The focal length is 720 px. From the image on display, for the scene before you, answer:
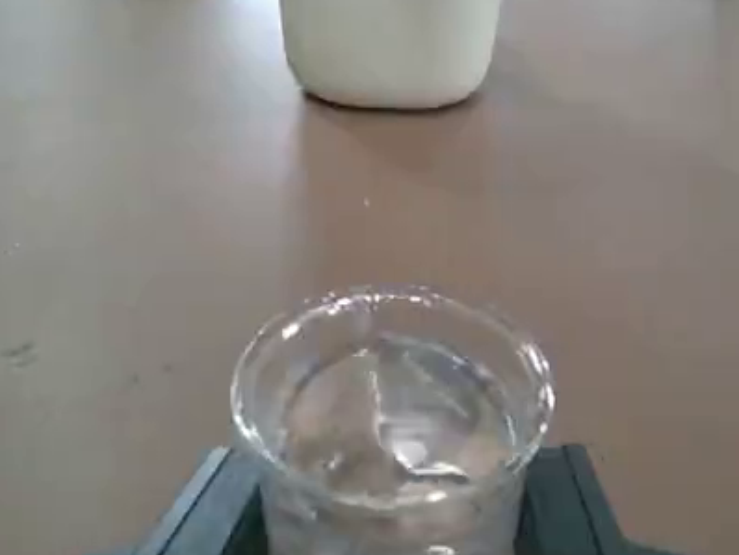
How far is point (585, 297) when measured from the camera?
0.27 meters

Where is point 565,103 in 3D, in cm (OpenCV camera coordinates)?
(12.2, -10.8, 43.2)

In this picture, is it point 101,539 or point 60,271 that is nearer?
point 101,539

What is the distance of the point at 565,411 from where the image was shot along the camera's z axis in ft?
0.74

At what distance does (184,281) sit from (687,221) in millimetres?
221

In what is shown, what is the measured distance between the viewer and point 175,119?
0.40 m

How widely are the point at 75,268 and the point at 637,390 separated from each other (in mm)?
213

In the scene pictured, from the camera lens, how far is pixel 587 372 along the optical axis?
0.785 ft

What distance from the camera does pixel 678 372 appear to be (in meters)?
0.24

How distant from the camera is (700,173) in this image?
14.11 inches

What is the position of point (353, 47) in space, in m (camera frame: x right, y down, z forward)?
(-0.008, -0.126, 0.389)

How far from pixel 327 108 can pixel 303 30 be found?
4.6 centimetres

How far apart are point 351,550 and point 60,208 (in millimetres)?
256

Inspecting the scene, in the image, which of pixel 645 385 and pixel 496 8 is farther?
pixel 496 8

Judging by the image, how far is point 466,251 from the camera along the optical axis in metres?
0.30

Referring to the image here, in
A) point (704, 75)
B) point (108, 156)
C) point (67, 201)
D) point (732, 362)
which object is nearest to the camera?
point (732, 362)

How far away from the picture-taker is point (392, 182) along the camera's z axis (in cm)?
34.6
